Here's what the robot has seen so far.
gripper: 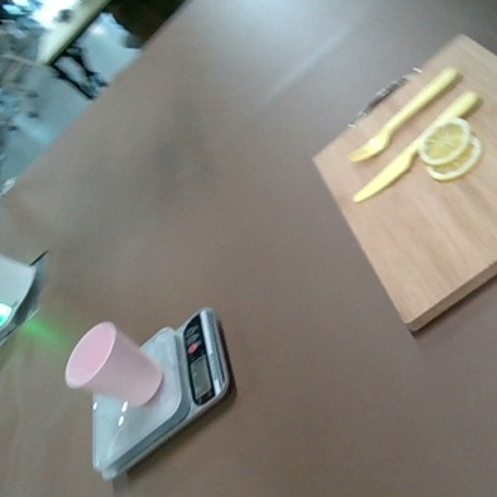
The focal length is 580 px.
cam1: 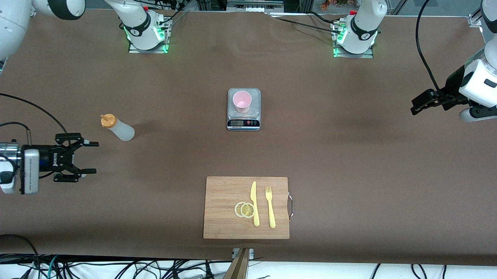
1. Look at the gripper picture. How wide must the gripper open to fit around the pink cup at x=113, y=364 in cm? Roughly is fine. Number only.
7
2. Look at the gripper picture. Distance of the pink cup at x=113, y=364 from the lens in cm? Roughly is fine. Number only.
61
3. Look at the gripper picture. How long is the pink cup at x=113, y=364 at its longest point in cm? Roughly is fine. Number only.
10
